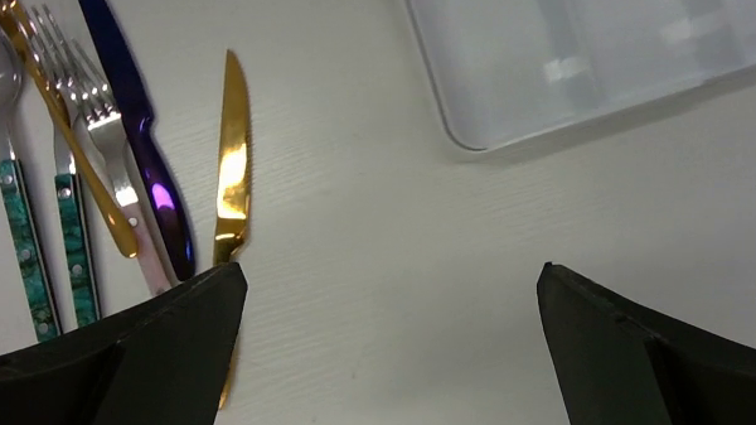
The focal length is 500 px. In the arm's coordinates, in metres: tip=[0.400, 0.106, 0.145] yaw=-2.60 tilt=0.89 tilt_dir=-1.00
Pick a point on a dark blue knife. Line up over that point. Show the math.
Dark blue knife: at (116, 57)
Where the gripper would land: (399, 249)
Offset right in the picture ≈ -0.171 m
Offset up in the picture ≈ 0.117 m
Picture right, in the arm's axes = (cos(yaw), sin(yaw)) = (cos(-2.60), sin(-2.60)) = (-0.857, -0.516)
Picture up, in the arm's axes = (-sin(yaw), cos(yaw)) = (0.516, -0.857)
Move = offset right × picture right + offset up × picture up = -0.171 × (-0.857, -0.516) + 0.117 × (0.516, -0.857) = (0.207, -0.012) m
Target = tip + move = (0.400, 0.106) + (0.207, -0.012) = (0.607, 0.094) m
Length of the move = √(0.207² + (-0.012)²) = 0.207 m
Lined up before moving (within 0.02 m)? 0.207 ≥ 0.02, so no
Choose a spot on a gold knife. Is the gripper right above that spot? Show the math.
Gold knife: at (233, 145)
Where the gripper would land: (399, 249)
Offset right in the picture ≈ -0.098 m
Offset up in the picture ≈ 0.062 m
Picture right, in the arm's axes = (cos(yaw), sin(yaw)) = (cos(-2.60), sin(-2.60)) = (-0.857, -0.516)
Picture up, in the arm's axes = (-sin(yaw), cos(yaw)) = (0.516, -0.857)
Move = offset right × picture right + offset up × picture up = -0.098 × (-0.857, -0.516) + 0.062 × (0.516, -0.857) = (0.116, -0.003) m
Target = tip + move = (0.400, 0.106) + (0.116, -0.003) = (0.516, 0.103) m
Length of the move = √(0.116² + (-0.003)²) = 0.116 m
Lined up (within 0.02 m)? 0.116 ≥ 0.02, so no
